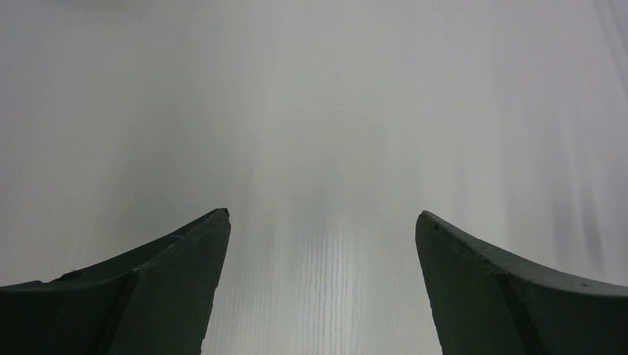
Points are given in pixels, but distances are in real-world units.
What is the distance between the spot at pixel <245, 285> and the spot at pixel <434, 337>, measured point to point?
7.0 inches
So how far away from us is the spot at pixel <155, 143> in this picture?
9.3 inches
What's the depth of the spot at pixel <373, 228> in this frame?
11.3 inches
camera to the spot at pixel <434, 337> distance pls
11.3 inches
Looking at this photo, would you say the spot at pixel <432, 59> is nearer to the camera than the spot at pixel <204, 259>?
no
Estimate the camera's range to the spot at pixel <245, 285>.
9.5 inches
